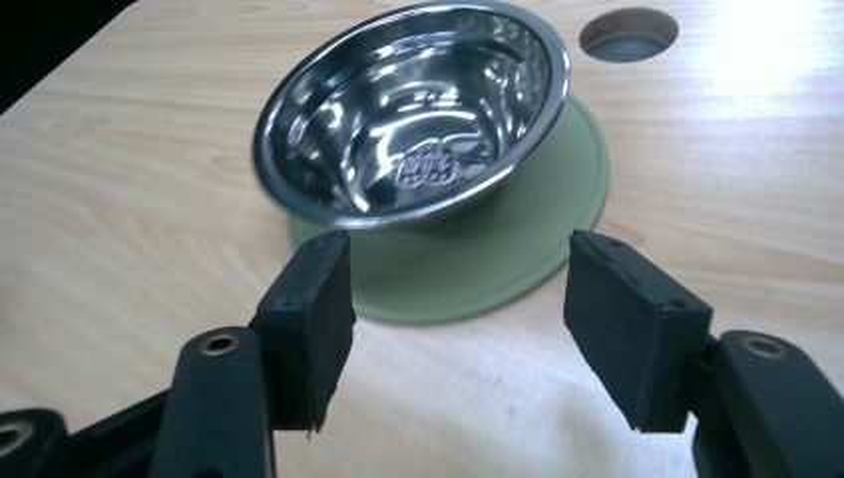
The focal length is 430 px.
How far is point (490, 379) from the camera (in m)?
0.156
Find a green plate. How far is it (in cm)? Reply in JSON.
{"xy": [444, 271], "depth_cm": 18.3}
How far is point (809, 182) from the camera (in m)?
0.163
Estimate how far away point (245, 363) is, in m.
0.063
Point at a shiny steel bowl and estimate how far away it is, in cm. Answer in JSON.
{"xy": [417, 106], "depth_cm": 23.0}
